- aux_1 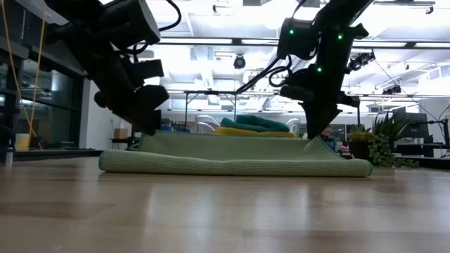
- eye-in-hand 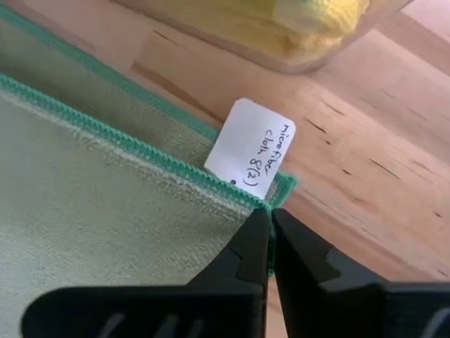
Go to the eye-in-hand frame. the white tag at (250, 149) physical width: 3.7cm
